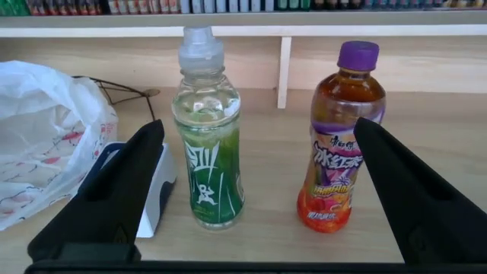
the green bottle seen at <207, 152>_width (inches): 2
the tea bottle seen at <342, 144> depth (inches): 9
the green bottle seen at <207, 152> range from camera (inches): 9
